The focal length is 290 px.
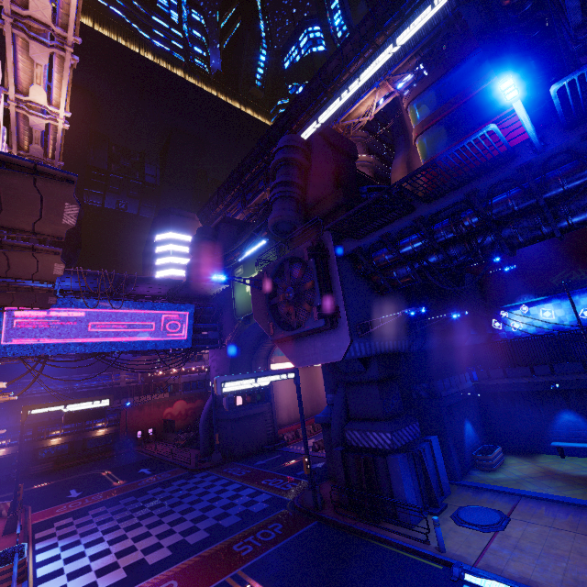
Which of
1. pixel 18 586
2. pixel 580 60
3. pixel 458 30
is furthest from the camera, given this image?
pixel 458 30

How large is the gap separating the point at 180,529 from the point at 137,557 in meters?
2.40

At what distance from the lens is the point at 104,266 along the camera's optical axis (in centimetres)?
7488

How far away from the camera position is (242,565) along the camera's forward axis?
11.8 m

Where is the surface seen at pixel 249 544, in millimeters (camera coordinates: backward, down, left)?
(-13242, 11318, 2007)

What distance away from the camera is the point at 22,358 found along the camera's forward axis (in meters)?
21.6

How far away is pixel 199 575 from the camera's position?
11547 millimetres

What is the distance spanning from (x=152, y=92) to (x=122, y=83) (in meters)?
6.17

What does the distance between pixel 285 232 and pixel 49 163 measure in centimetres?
1770

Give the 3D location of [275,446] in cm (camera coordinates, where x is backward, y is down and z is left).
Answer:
(-2944, 1532, 179)

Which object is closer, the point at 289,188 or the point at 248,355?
the point at 289,188

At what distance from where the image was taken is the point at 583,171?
344 inches

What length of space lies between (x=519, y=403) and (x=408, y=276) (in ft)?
43.1

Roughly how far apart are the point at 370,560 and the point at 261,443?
20684 millimetres

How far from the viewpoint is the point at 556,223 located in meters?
10.1

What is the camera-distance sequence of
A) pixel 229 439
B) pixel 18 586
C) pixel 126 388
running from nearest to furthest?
pixel 18 586, pixel 229 439, pixel 126 388

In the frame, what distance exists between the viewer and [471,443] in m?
18.2

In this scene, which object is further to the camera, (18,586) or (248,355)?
(248,355)

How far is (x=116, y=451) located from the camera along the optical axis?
38.4 meters

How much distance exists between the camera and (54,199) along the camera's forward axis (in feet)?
27.7

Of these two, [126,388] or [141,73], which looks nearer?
[126,388]

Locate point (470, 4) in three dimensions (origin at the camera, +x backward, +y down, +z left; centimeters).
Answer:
(-1032, -1018, -624)

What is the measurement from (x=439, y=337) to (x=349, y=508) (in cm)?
1332
